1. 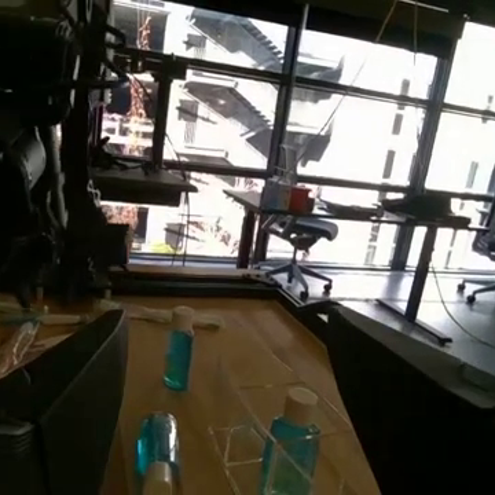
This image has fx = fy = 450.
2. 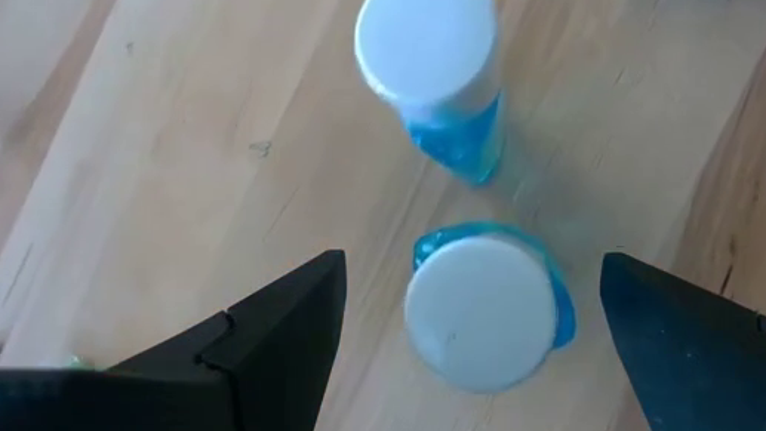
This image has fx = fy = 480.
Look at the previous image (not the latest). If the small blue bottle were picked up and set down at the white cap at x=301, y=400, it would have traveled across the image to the right.
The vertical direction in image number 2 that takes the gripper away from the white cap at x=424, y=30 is down.
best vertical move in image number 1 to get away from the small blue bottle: up
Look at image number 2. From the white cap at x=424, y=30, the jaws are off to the right as seen in the photo.
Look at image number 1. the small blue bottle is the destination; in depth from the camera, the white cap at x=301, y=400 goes farther
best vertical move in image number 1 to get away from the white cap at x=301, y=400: up
